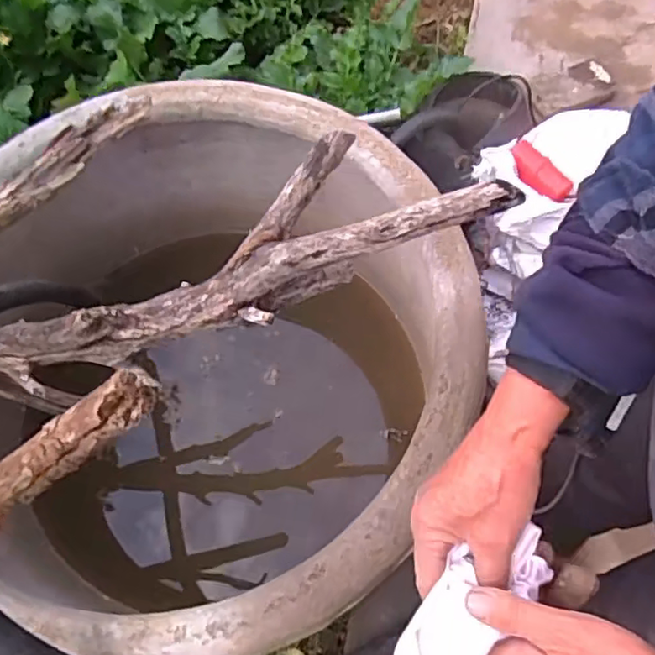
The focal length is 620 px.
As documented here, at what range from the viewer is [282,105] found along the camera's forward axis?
911 millimetres

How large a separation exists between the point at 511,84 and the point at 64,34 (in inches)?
42.59

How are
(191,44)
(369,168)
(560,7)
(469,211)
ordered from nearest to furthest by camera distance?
(469,211) → (369,168) → (191,44) → (560,7)

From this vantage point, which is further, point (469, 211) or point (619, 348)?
point (469, 211)

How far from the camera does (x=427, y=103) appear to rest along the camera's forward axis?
1391 mm

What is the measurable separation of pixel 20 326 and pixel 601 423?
58.7 centimetres

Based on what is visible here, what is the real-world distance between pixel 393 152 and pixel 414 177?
0.061 meters

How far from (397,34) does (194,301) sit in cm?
128.3

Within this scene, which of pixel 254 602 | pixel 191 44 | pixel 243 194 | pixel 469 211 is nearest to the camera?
pixel 469 211

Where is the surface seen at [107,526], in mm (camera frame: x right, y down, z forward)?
(-515, 466, 1413)

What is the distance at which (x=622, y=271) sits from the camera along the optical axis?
35.4 centimetres

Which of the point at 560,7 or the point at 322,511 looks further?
the point at 560,7

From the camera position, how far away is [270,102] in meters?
0.914

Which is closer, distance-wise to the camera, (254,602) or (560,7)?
(254,602)

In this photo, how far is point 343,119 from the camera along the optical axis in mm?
890

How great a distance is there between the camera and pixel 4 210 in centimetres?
61.5

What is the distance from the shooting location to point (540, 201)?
50.21 inches

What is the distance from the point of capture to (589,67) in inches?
65.51

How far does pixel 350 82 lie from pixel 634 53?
0.834 meters

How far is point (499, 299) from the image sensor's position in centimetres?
130.6

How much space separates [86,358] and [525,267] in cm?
88.7

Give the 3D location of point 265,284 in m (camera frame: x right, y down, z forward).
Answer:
(-0.060, -0.041, 0.596)

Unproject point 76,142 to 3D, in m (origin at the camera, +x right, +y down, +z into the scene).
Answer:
(-0.244, -0.179, 0.606)
